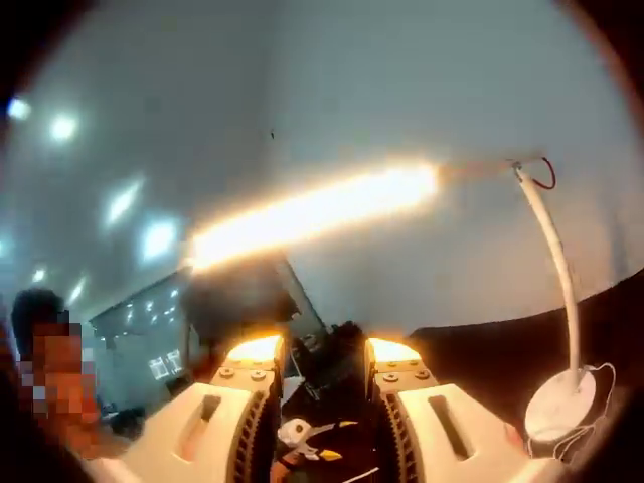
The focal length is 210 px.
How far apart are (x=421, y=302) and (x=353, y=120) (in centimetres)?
87.0

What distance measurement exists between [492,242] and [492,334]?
27.0 cm

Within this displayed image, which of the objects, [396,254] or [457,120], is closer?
[457,120]

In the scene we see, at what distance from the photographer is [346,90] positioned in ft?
2.38

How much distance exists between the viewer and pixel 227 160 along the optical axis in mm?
1743

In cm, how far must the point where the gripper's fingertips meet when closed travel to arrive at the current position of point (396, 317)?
116.3

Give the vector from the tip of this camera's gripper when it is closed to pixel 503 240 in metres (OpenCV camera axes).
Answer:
(0.507, -0.065, 0.325)

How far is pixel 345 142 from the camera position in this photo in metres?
0.90

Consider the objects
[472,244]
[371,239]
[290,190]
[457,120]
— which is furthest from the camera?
[290,190]

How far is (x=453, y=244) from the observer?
63.4 cm

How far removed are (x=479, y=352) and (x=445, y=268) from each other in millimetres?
375

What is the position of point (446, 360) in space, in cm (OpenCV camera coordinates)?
(35.0, 33.2, 46.8)

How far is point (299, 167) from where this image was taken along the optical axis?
1.43 metres

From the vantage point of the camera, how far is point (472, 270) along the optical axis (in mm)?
592

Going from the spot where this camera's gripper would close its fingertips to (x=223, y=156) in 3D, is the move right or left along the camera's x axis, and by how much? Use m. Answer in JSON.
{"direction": "left", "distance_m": 0.917}

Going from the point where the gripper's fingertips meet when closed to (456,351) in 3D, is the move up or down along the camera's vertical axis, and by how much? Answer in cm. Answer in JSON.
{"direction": "down", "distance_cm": 25.5}

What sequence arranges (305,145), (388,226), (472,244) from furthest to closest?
(305,145)
(388,226)
(472,244)

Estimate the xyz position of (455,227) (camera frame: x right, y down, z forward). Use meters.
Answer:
(0.432, -0.053, 0.603)

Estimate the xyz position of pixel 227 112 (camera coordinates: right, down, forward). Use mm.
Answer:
(-765, -1062, 1354)

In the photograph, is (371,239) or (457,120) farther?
(371,239)

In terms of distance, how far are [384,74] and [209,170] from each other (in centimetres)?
173.3

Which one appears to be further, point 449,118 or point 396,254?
point 396,254

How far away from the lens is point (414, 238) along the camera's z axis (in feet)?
2.63

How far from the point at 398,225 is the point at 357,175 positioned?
0.30 m

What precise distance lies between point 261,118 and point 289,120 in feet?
1.69

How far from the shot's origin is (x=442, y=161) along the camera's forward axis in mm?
543

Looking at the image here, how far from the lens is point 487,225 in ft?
1.61
